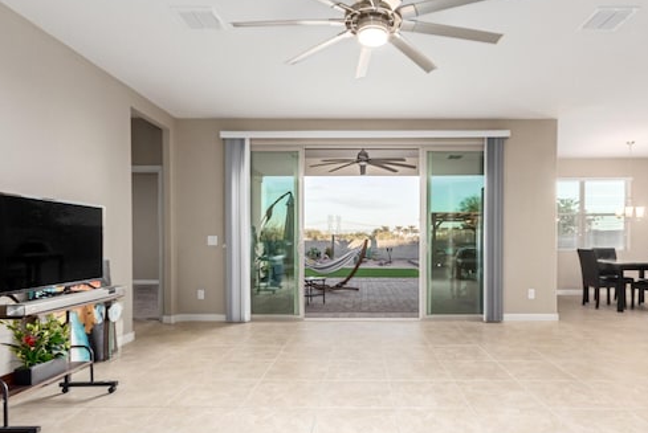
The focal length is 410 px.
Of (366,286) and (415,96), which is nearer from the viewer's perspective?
(415,96)

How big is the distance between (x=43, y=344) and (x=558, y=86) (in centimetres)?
467

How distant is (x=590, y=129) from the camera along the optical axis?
17.8 feet

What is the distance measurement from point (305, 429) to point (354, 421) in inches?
11.0

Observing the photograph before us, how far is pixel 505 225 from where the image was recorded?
4.91m

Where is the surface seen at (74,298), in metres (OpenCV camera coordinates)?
(-1.48, 0.50, 2.60)

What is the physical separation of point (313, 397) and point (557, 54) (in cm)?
323

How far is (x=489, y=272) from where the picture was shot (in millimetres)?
4839

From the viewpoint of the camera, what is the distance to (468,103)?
14.8 feet

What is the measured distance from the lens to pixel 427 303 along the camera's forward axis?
5.06 m

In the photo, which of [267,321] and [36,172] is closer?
[36,172]

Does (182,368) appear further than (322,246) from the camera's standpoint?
No

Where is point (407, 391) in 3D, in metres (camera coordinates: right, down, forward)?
(0.57, 1.18, 2.69)

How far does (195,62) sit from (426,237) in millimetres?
3154

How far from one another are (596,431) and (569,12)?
101 inches

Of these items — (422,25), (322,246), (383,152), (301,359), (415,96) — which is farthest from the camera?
(322,246)

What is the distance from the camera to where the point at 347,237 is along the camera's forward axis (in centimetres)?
1173

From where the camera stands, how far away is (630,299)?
650 cm

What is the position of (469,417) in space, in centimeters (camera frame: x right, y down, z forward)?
(84, 115, 224)

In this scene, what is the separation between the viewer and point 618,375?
286 centimetres

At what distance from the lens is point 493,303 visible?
15.8 feet

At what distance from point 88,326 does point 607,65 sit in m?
4.87

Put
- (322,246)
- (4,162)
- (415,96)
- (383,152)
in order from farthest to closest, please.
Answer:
(322,246) → (383,152) → (415,96) → (4,162)
